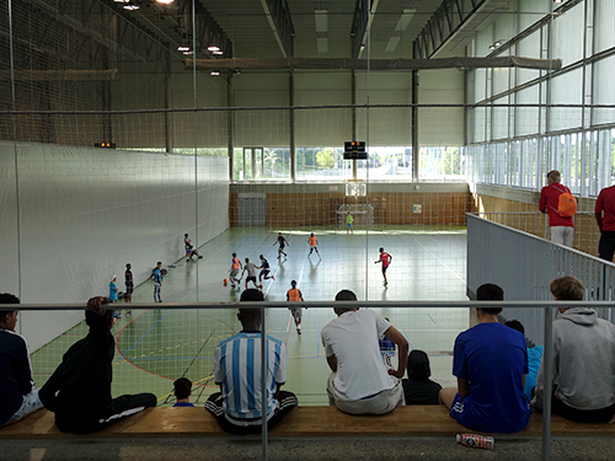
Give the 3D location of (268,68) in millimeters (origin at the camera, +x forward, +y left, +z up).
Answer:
(18632, 1249, 5244)

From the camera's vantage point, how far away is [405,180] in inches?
1157

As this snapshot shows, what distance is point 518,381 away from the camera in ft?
10.6

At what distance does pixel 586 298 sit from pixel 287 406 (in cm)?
406

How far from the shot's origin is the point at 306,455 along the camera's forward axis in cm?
332

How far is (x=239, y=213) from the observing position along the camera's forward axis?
28.1 metres

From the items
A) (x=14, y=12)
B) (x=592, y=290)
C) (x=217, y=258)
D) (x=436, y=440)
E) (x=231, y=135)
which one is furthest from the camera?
(x=231, y=135)

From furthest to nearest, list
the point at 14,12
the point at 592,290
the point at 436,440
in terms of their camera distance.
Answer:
1. the point at 14,12
2. the point at 592,290
3. the point at 436,440

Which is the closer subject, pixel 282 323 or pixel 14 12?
pixel 14 12

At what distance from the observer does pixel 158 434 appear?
137 inches

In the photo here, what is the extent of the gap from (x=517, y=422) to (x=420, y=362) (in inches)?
53.7

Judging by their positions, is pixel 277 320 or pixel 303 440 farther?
pixel 277 320

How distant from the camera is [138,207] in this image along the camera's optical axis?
17.5 m

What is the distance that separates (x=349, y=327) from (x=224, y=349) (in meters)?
0.82

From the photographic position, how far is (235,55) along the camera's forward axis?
1031 inches

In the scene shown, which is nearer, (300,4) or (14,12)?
(14,12)

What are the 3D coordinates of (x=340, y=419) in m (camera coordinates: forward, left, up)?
(3.55, -0.20, -1.17)

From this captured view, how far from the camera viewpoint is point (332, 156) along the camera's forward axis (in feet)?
103

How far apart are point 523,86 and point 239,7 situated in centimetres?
1185

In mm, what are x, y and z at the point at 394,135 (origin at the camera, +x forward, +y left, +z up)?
(31295, -4732, 5167)

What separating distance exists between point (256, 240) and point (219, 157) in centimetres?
545

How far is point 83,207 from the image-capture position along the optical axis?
1380cm

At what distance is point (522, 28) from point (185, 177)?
14.8 meters
